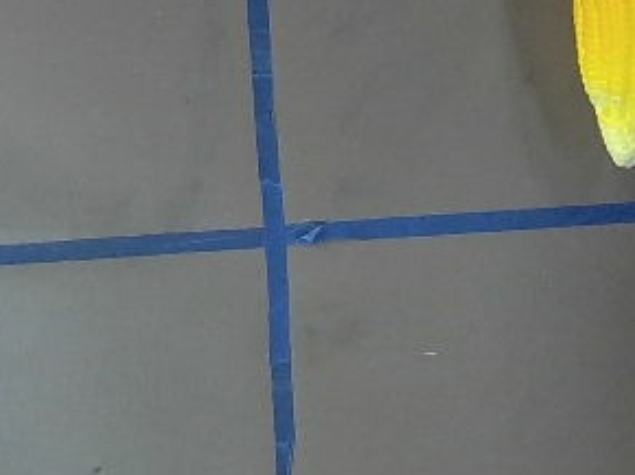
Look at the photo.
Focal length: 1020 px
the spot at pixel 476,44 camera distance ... 481 mm
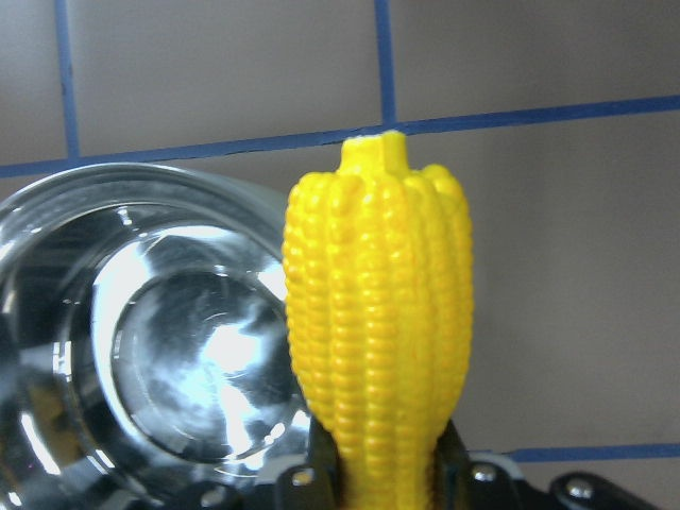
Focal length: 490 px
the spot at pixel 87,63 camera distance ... 381 mm
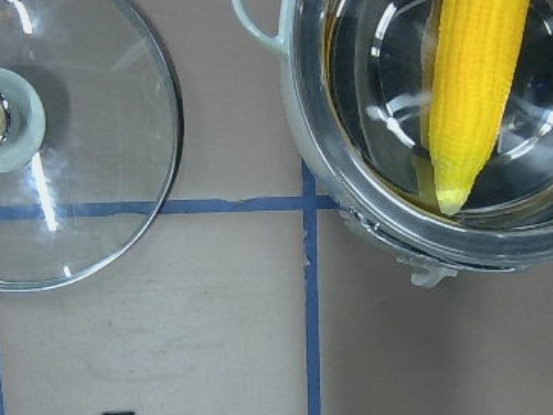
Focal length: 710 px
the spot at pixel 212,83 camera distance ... 516 mm
